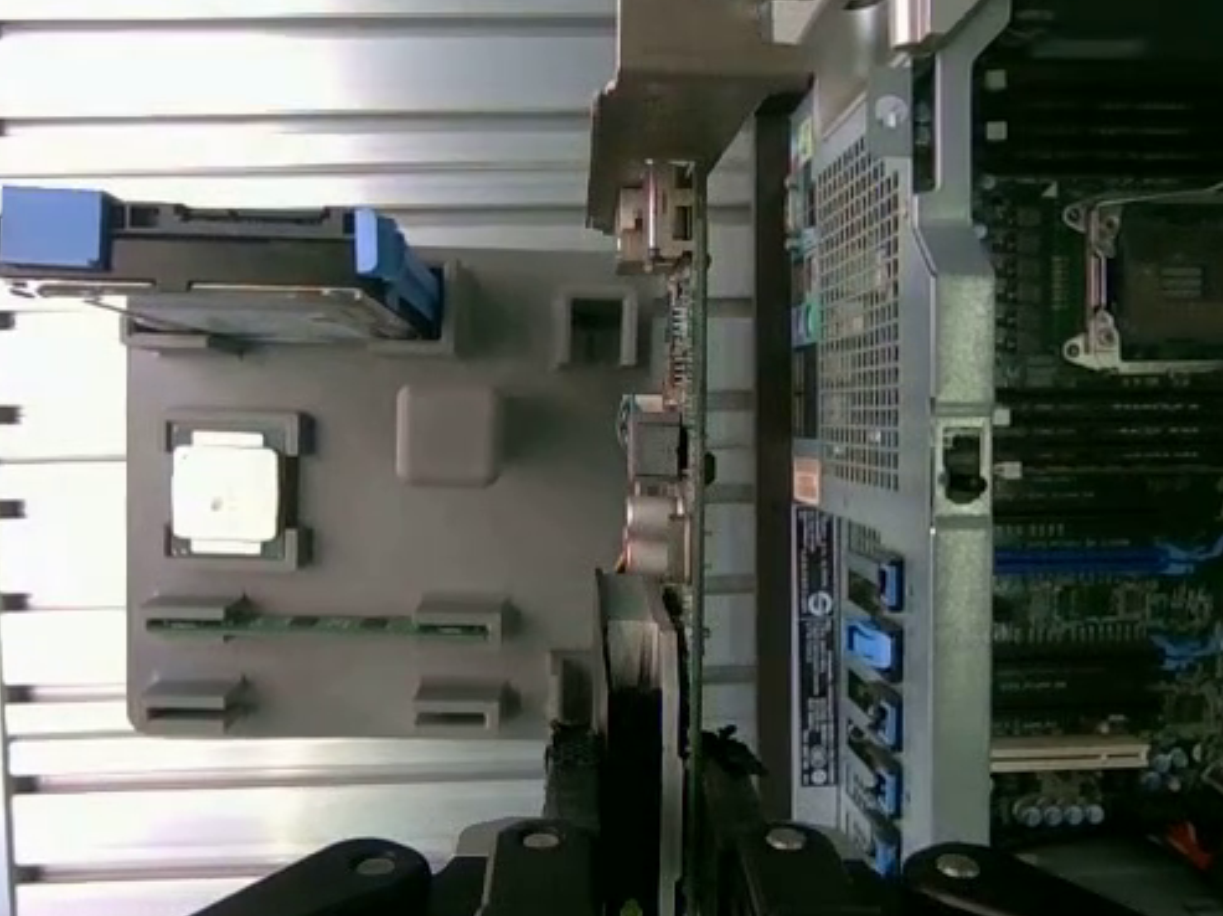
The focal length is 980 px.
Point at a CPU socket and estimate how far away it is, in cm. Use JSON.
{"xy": [1184, 264], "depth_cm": 40.7}
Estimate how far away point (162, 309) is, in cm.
30.3
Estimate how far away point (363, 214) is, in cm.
25.2
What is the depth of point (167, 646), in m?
0.41
